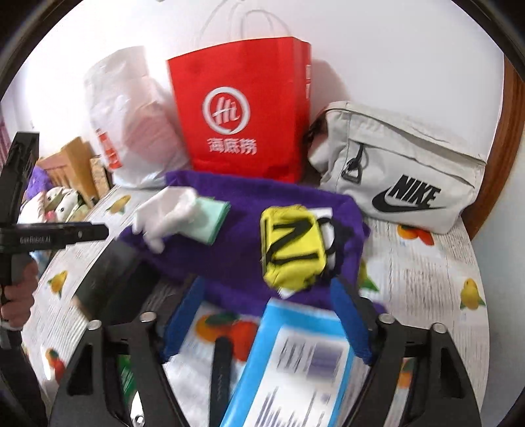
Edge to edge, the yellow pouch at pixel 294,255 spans 73 mm.
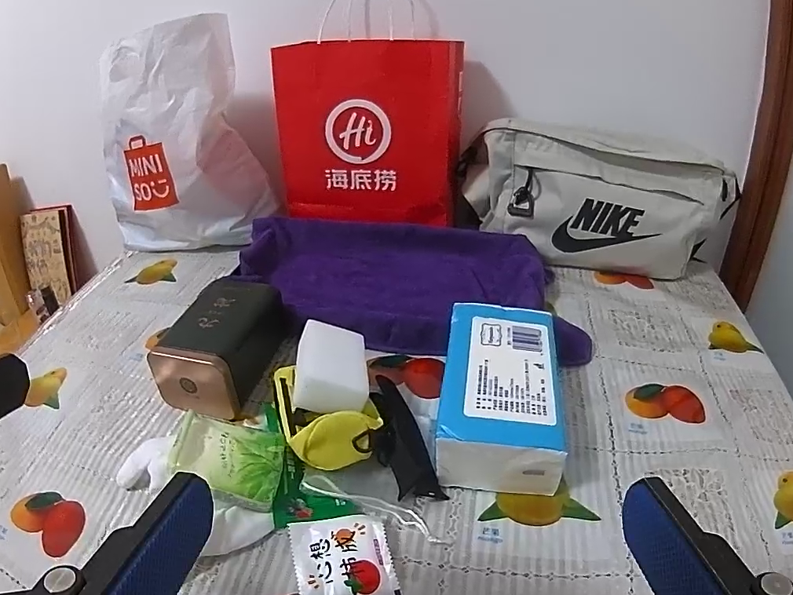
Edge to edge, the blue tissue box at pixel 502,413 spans 87 mm.
